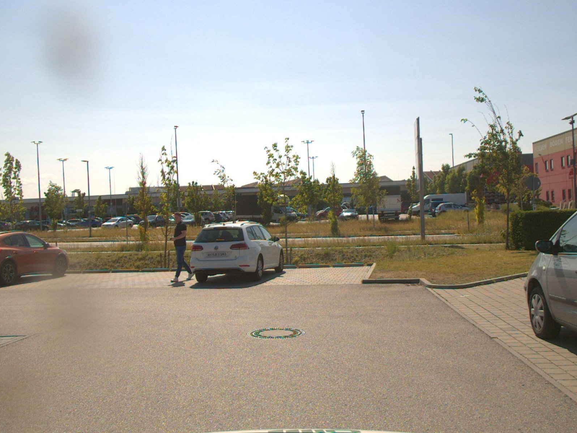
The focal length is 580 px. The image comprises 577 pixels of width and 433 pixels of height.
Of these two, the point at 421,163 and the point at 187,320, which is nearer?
the point at 187,320

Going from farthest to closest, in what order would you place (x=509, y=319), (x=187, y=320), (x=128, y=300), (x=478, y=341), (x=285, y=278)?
(x=285, y=278), (x=128, y=300), (x=187, y=320), (x=509, y=319), (x=478, y=341)

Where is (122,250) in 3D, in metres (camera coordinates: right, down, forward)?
(-9.36, 1.84, 32.74)

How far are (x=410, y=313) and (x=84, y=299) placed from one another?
22.7 ft

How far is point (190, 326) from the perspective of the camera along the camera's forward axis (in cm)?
836

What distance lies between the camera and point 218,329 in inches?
318

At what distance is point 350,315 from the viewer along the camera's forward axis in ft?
29.6

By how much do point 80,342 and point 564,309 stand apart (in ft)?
19.1

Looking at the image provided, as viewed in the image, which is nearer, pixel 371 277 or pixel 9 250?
pixel 371 277

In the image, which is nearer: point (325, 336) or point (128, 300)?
point (325, 336)

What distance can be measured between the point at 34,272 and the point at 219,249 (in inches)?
280

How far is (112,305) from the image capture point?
10.8 m

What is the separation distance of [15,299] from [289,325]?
7.30 metres

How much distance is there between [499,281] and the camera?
1253cm

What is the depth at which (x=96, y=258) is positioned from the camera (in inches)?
1120

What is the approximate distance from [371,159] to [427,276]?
39.6 m

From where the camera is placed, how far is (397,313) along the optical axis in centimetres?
904

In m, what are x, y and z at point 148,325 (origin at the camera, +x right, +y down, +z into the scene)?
(-2.06, 1.53, 8.54)

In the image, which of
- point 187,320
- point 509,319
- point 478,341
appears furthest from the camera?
point 187,320

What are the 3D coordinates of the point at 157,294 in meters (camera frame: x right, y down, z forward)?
(-2.85, 1.61, 12.62)

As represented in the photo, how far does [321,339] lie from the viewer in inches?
285

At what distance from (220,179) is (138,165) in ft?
67.6

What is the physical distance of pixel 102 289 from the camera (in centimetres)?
1440
